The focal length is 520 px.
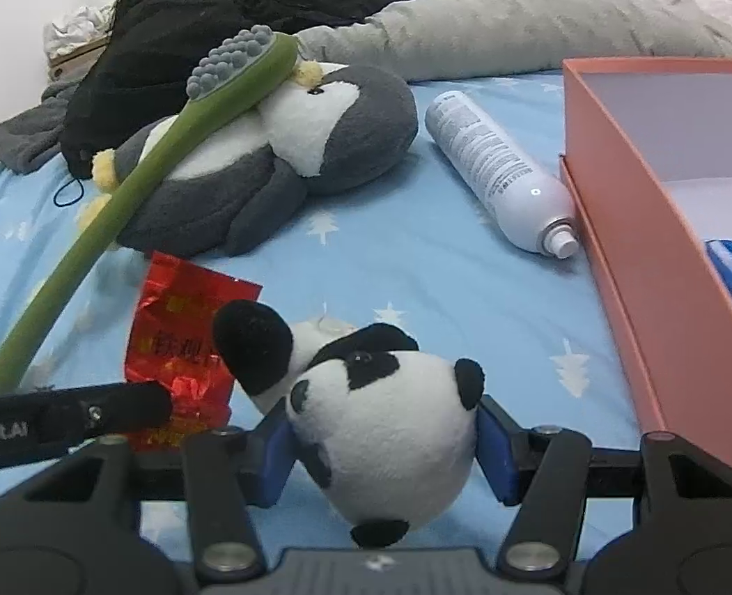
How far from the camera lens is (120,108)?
60.6cm

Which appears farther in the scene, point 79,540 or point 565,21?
point 565,21

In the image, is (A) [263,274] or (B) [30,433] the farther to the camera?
(A) [263,274]

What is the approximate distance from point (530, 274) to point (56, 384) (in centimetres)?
37.6

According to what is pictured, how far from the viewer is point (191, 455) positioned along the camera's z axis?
0.086 metres

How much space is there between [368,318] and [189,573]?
304 mm

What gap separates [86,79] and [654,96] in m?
0.741

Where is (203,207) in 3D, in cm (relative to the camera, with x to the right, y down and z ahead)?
(-13.4, -7.3, 40.7)

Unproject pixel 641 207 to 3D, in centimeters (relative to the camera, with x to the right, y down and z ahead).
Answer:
(13.9, -4.5, 23.2)

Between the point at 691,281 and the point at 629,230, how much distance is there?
0.269 ft

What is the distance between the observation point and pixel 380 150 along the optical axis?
1.429 ft

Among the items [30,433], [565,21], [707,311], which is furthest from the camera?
[565,21]

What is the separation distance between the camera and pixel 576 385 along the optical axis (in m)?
0.280

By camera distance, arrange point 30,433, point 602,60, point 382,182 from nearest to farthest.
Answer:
point 30,433 < point 602,60 < point 382,182

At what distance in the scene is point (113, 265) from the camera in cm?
46.3

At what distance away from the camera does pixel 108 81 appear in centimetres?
59.2

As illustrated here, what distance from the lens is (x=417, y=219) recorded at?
16.96 inches

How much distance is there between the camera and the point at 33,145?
76.5 centimetres

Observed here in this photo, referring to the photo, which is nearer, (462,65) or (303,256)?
(303,256)

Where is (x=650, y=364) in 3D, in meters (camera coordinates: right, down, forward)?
(0.144, 0.035, 0.234)

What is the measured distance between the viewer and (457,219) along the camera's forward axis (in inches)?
16.55

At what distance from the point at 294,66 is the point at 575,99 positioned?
0.797 feet

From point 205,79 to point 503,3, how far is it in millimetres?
415
